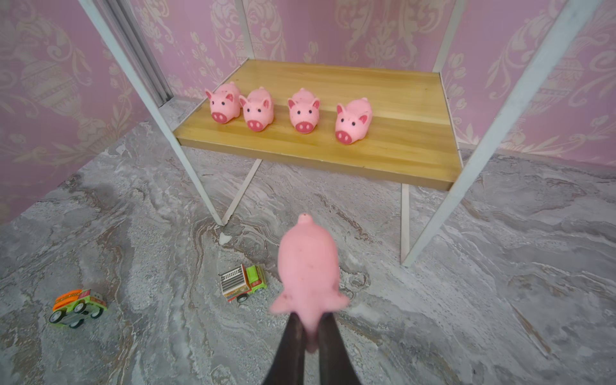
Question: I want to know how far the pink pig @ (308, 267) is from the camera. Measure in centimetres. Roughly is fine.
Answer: 8 centimetres

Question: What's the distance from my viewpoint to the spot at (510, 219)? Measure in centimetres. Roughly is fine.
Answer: 34 centimetres

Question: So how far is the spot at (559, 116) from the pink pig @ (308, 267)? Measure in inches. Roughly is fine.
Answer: 22 inches

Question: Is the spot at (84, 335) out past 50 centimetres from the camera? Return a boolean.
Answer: false

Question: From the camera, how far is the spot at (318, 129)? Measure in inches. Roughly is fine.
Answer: 9 inches

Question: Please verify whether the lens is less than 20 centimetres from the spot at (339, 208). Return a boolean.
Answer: false

